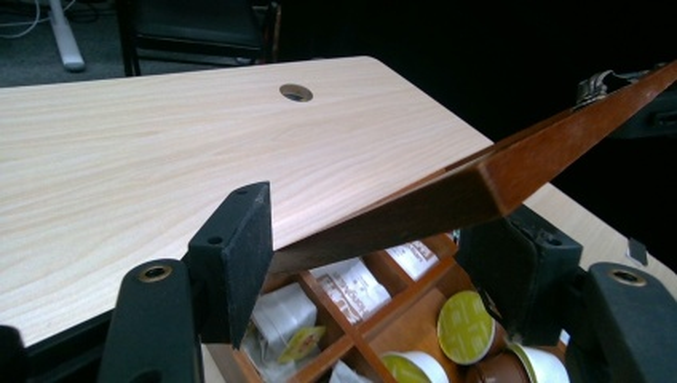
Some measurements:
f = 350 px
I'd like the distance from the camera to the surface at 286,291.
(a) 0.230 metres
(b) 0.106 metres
(a)
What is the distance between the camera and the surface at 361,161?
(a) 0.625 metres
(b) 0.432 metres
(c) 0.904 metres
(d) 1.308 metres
(b)
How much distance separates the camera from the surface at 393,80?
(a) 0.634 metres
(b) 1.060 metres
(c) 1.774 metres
(a)
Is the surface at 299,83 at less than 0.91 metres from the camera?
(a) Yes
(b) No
(a)
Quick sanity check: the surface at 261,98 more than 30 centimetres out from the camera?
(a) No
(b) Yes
(b)
